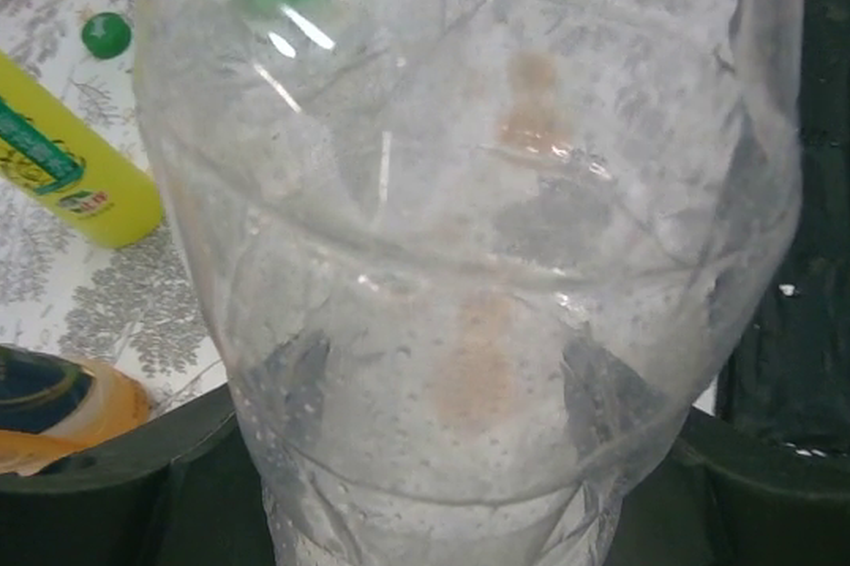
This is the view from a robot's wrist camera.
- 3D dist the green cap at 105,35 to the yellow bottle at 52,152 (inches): 6.4
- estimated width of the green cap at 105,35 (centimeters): 2.9
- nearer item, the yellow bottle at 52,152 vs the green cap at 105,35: yellow bottle
